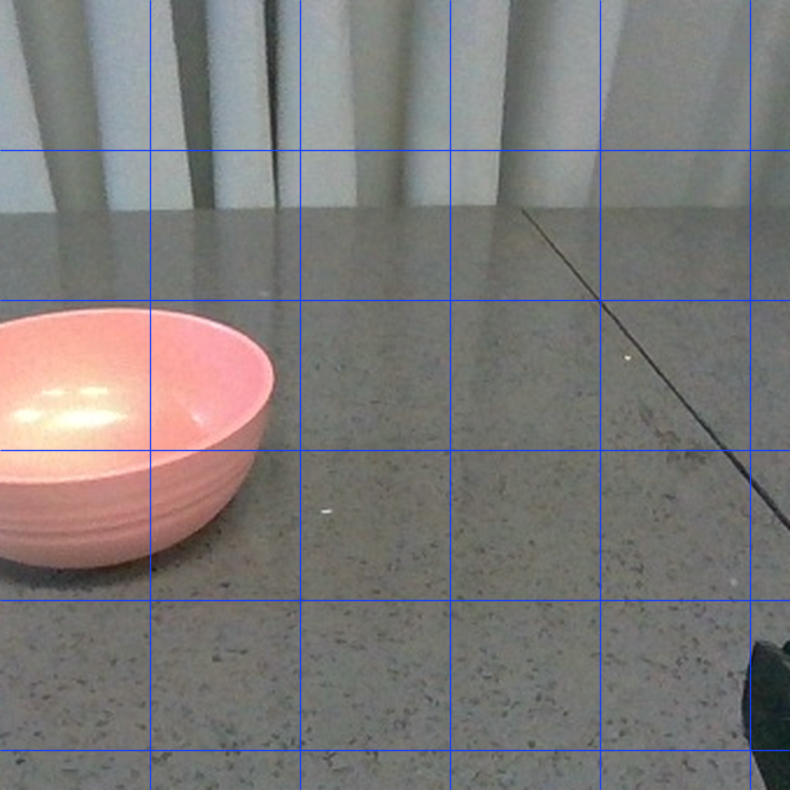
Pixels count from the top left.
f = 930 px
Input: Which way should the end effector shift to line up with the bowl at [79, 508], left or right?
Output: left
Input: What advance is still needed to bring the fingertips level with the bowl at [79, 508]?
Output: 16 cm
